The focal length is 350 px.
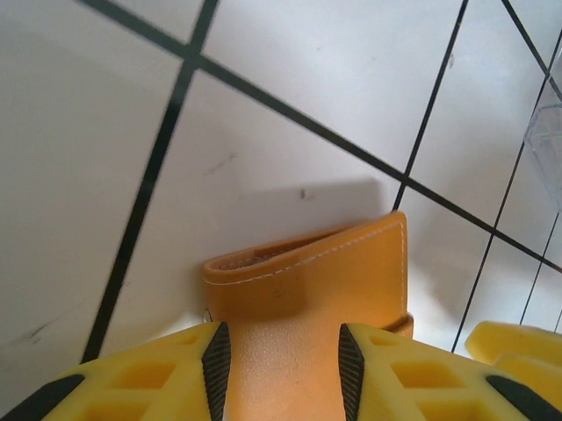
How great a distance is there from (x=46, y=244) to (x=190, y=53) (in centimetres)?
5.6

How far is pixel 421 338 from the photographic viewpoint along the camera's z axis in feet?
0.599

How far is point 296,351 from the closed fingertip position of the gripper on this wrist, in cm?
1.4

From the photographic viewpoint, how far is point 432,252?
0.171 metres

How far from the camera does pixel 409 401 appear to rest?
0.057m

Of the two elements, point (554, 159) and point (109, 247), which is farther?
point (554, 159)

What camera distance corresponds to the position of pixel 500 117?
18.3 centimetres

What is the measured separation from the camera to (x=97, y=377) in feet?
0.210

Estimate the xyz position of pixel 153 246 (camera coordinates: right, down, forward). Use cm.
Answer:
(-3.3, 0.9, 9.1)

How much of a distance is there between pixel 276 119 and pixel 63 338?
0.080 meters

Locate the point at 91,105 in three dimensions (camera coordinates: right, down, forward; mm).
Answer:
(-42, -24, 76)

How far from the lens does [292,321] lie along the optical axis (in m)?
0.102

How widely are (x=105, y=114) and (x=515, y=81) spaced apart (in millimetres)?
203

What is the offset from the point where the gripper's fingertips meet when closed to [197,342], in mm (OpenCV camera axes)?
(-20, -5, -15)

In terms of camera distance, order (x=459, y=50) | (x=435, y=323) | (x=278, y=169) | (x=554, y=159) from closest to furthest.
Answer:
(x=278, y=169) → (x=459, y=50) → (x=435, y=323) → (x=554, y=159)

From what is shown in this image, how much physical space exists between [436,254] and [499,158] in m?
0.070

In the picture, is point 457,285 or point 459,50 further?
point 457,285

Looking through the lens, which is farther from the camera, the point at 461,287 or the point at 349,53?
the point at 461,287

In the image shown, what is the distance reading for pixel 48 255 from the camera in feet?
0.254

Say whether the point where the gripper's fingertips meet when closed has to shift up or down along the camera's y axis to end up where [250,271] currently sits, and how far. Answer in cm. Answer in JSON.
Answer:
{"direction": "up", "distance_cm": 1.8}

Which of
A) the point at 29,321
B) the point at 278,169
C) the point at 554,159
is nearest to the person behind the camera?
the point at 29,321

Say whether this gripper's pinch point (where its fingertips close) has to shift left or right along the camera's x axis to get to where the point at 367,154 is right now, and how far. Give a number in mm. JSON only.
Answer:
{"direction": "right", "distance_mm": 32}

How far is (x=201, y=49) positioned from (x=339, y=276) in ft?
0.249

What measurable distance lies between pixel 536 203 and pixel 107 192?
267 mm

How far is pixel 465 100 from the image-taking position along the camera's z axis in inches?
6.35

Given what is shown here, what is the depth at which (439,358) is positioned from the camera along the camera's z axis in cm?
7.0

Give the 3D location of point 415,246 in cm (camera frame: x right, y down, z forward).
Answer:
(6.4, 1.6, 16.2)
